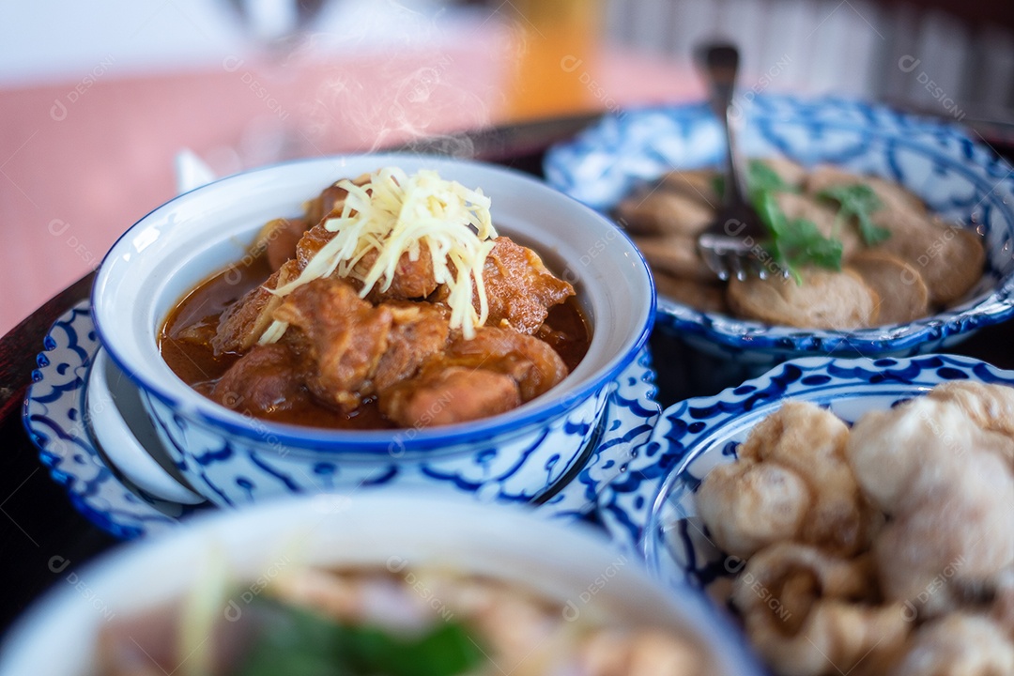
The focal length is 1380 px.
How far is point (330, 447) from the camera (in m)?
0.314
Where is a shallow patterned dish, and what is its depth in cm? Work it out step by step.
Pixel: (161, 514)
Edge pixels: (29, 434), (643, 438)
Apparent size = √((643 − 29)² + (438 − 434)²) = 614 px
Physical size ≈ 15.5 cm
Distance = focal length × physical size ÷ apparent size = 1380 × 15.5 ÷ 614 = 34.8 cm
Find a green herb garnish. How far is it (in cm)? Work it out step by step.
Pixel: (806, 231)
Edge pixels: (714, 191), (887, 238)
Apparent size = √((887 − 714)² + (238 − 191)²) = 179 px
Physical size ≈ 6.0 cm
Distance = focal length × physical size ÷ apparent size = 1380 × 6.0 ÷ 179 = 46.3 cm
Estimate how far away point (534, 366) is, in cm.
34.8
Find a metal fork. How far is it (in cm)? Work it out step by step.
Pixel: (734, 207)
Edge pixels: (720, 43), (738, 279)
Apparent size = √((738 − 720)² + (279 − 43)²) = 237 px
Physical size ≈ 8.1 cm
Distance = focal length × physical size ÷ apparent size = 1380 × 8.1 ÷ 237 = 47.2 cm
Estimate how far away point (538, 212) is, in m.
0.408
